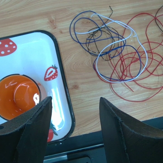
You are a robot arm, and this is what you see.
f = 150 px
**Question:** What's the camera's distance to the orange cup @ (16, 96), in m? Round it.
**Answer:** 0.34 meters

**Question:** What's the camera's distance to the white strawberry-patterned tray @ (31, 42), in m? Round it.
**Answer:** 0.35 meters

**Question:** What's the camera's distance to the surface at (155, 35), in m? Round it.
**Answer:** 0.38 meters

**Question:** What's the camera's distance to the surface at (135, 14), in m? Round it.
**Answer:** 0.38 meters

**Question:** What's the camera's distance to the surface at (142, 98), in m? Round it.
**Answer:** 0.37 meters

